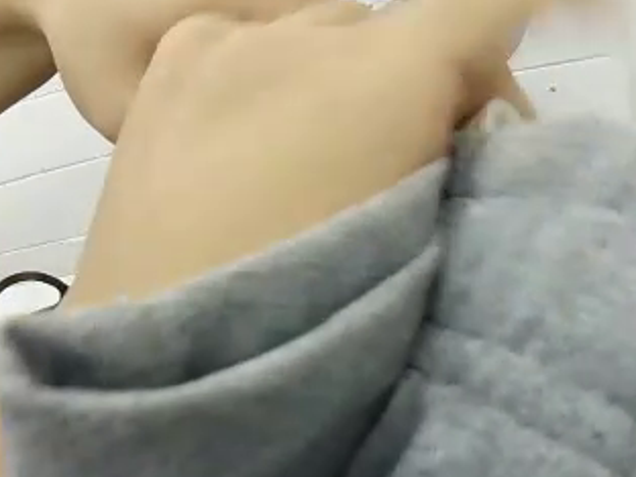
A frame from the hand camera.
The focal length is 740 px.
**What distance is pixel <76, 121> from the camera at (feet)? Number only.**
5.6

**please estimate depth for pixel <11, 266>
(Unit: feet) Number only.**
6.1

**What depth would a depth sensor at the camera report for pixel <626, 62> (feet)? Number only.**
5.1

